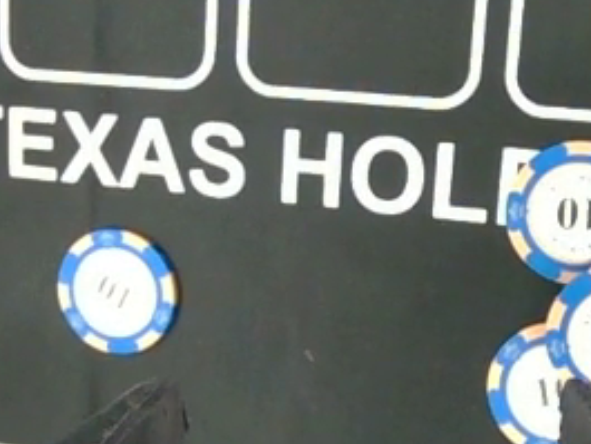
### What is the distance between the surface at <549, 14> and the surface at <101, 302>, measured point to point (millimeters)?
161

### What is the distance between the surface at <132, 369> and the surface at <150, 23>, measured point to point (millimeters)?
108

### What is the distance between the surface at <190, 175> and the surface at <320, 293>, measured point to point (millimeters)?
53

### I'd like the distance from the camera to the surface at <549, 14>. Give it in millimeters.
262

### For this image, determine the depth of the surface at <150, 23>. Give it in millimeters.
297

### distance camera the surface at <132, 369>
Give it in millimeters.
314

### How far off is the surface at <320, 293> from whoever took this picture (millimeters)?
291

